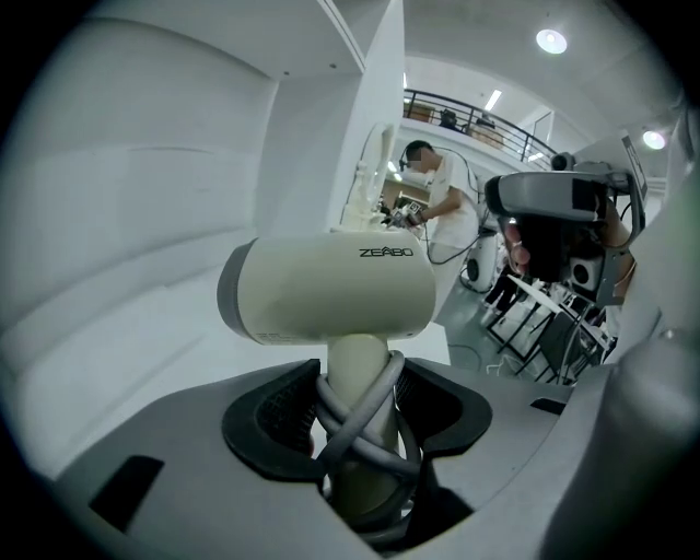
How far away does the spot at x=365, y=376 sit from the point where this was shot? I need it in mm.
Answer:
The spot at x=365, y=376 sits about 71 mm away.
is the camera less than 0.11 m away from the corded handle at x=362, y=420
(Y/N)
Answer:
Y
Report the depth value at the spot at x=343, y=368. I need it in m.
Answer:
About 0.074 m.
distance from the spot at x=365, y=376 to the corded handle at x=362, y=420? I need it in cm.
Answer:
It's about 2.0 cm.
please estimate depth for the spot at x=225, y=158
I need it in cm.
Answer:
I'd say 27.6 cm.
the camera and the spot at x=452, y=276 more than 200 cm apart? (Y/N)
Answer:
N
